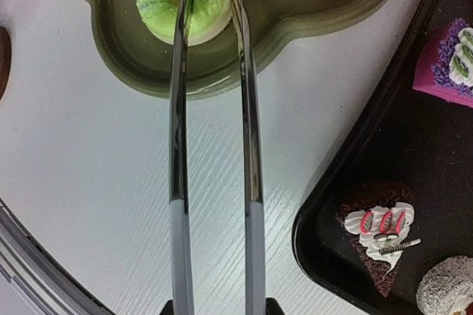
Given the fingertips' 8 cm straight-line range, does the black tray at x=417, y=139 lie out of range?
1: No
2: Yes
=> 2
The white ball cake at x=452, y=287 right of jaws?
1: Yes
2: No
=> 1
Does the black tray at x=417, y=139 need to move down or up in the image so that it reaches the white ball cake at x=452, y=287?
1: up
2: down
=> 2
